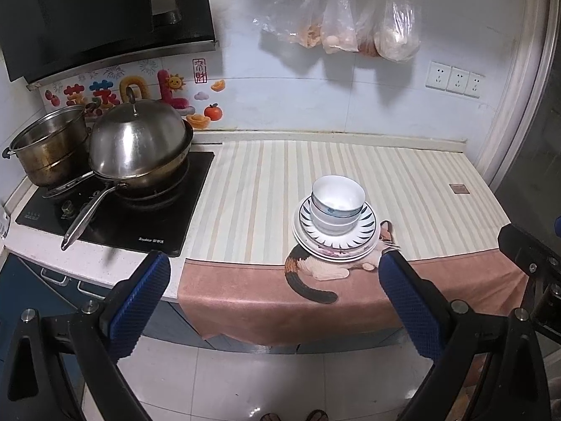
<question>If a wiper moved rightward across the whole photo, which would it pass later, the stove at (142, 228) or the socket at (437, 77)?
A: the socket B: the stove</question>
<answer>A</answer>
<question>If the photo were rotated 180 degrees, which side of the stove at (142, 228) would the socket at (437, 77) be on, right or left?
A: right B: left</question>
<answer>B</answer>
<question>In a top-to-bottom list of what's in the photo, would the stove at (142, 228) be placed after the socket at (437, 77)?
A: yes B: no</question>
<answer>A</answer>
